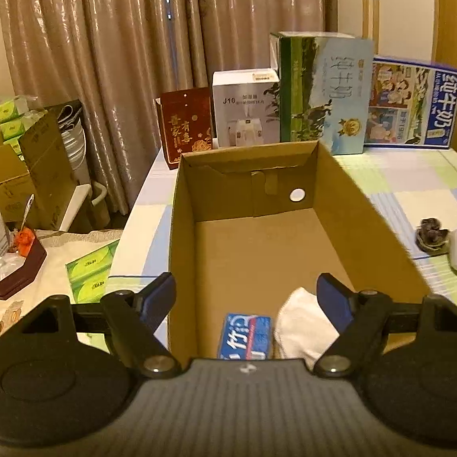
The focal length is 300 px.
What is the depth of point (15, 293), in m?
0.69
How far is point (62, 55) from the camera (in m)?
1.23
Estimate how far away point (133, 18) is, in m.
1.19
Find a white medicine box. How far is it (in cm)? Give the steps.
Pixel: (245, 96)
Edge pixels: (214, 109), (277, 105)
Size in pixels = √((277 − 214)² + (109 − 105)²) = 63 px
Physical size ≈ 12.9 cm
Depth = focal length × physical size / size in pixels = 300 × 12.9 / 63 = 61.4 cm
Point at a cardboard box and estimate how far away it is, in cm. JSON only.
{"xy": [245, 244], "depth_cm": 45.0}
